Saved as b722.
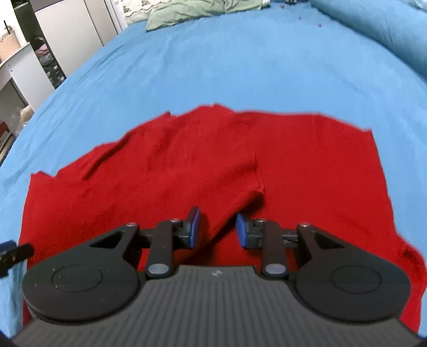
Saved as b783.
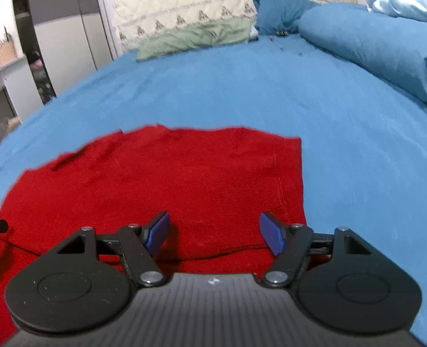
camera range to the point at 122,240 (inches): 3
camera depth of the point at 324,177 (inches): 8
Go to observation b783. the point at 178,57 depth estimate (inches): 33
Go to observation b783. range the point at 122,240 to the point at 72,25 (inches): 64
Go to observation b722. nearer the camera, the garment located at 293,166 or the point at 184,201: point at 184,201
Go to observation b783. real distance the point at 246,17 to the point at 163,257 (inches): 58
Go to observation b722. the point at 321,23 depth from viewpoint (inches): 23
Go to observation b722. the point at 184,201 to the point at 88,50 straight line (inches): 56
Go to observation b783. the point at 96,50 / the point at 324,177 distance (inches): 69
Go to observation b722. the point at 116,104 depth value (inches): 15
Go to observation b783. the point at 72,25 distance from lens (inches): 37
